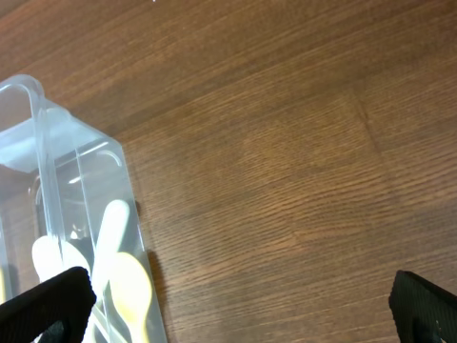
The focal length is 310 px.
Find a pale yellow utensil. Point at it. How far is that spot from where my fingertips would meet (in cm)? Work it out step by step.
Where the fingertips would meet: pixel (240, 283), depth ≈ 9.5 cm
Pale yellow utensil: pixel (128, 276), depth ≈ 23.6 cm
Forward = object depth − fingertip depth = 23.6 − 9.5 = 14.1 cm
Right of the fingertips ≈ -8.6 cm
Down from the fingertips ≈ 4.7 cm
Total distance = √(forward² + right² + down²) = √(14.1² + (-8.6)² + 4.7²) = 17.2 cm
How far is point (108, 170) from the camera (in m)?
0.278
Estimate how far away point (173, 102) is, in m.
0.279
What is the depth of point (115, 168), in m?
0.276
